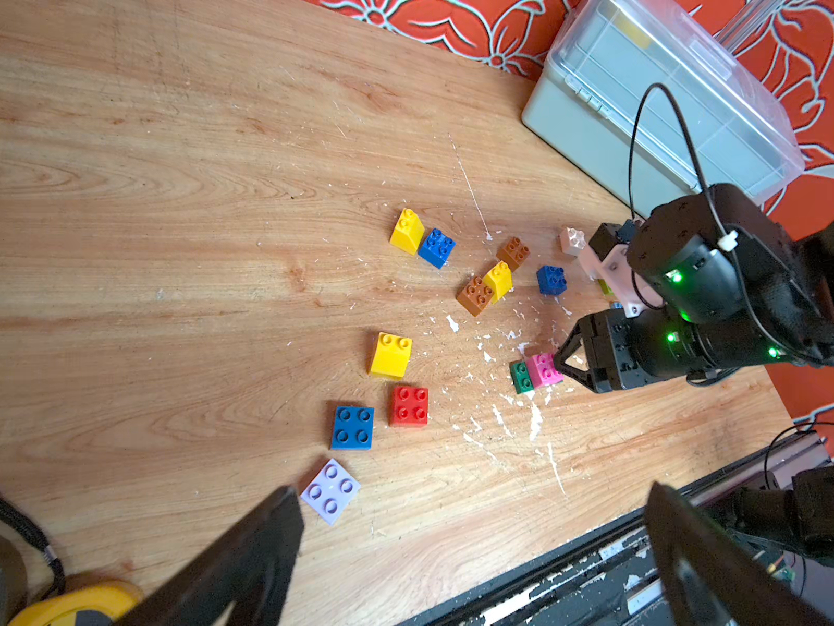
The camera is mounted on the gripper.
If the robot picked up the green brick at column 518, row 370, it would carry it to the bright blue brick at column 355, row 418 by moving it to the left in the frame.
Keeping the gripper fixed, to line up with it the lilac brick at column 334, row 488 would have to be pushed in this view to the right.
The vertical direction in the picture that takes the lilac brick at column 334, row 488 to the green brick at column 518, row 370 is up.
toward the lilac brick at column 334, row 488, the camera-relative depth direction for the green brick at column 518, row 370: closer
